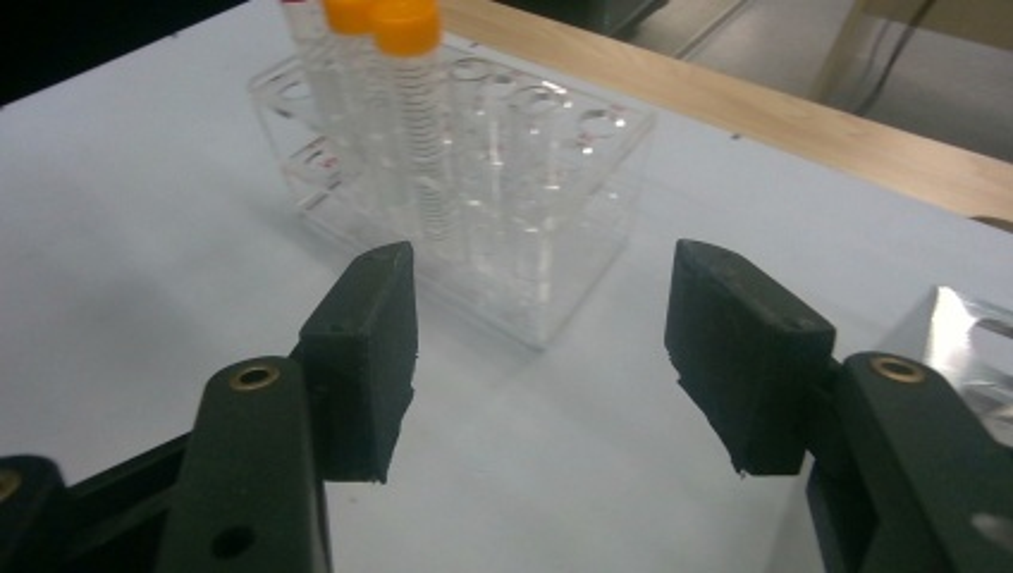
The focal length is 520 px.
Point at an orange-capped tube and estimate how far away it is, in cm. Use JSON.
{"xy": [412, 41], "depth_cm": 15.5}
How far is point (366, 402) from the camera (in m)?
0.075
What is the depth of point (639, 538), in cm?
17.6
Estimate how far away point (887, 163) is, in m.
0.330
